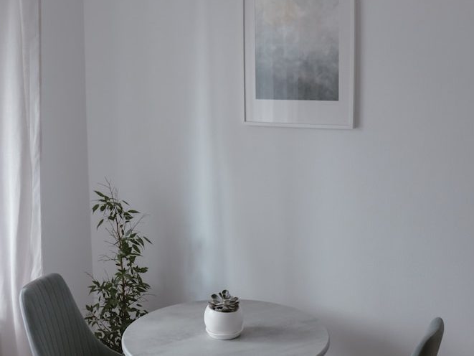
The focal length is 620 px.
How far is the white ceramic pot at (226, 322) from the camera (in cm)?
235.7
